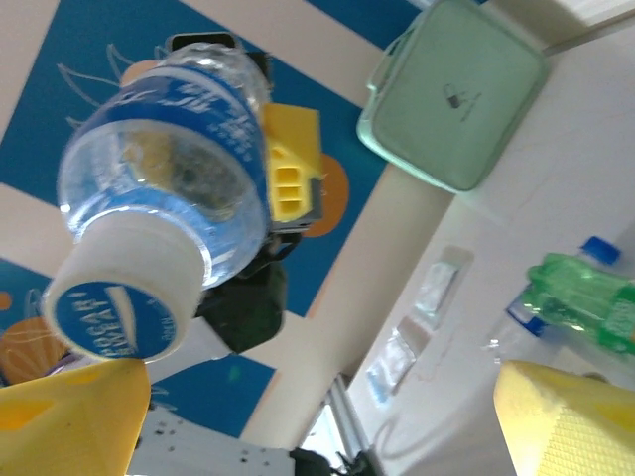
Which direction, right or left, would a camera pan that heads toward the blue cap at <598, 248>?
right
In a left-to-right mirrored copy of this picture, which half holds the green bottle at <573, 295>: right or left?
left
